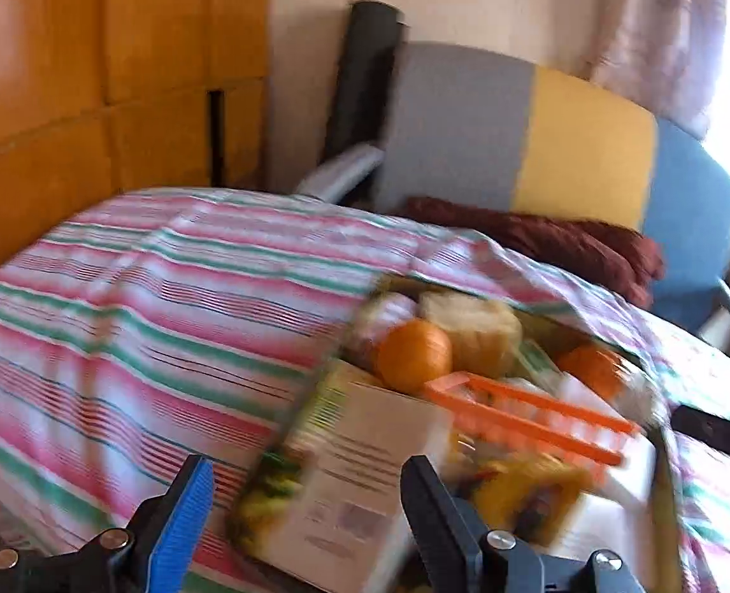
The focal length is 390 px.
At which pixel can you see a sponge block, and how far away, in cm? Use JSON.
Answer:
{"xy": [471, 323], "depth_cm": 29.6}

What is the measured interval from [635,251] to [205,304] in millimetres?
851

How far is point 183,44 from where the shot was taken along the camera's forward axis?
0.800 metres

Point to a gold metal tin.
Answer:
(661, 505)

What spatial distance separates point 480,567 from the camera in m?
0.064

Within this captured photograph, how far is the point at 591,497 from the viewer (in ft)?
0.591

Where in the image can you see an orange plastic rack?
[525, 415]

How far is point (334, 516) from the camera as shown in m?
0.146

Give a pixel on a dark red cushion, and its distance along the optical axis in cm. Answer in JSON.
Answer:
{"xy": [537, 237], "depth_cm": 73.7}

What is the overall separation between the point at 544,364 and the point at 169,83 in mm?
1015

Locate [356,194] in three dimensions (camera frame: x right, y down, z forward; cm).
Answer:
(-1.9, -29.8, 112.1)

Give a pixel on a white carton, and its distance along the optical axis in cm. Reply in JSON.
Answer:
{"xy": [352, 474], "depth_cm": 15.9}

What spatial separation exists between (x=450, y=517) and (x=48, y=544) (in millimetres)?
263

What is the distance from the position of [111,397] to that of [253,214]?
36.6 cm

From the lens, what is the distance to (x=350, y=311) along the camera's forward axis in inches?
15.24

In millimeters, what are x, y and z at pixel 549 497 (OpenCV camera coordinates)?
(94, 92, 157)

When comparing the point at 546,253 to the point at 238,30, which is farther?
the point at 238,30

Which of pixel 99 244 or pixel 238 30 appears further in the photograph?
pixel 238 30

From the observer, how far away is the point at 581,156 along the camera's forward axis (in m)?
0.887

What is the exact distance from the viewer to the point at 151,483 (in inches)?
8.02

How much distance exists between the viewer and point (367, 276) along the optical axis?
441 mm

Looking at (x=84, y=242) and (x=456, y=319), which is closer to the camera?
(x=456, y=319)
